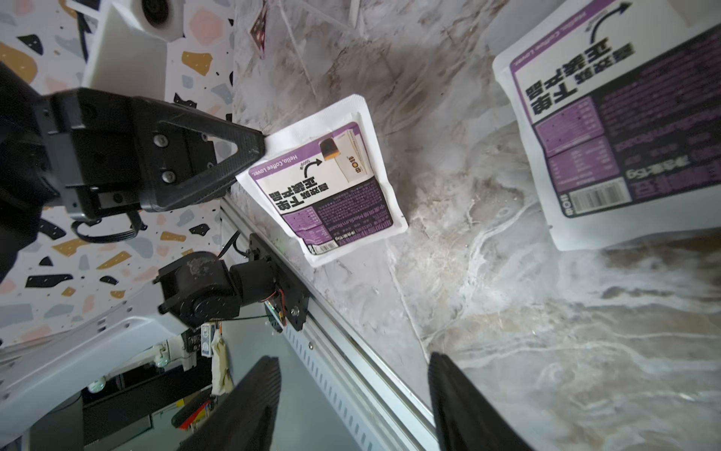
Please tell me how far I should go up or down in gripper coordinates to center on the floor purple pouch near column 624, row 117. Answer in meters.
0.077 up

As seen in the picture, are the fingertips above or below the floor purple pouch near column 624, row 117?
below

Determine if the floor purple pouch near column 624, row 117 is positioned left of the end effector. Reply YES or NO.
NO

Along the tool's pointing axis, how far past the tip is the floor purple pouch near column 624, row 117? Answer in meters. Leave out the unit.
0.065

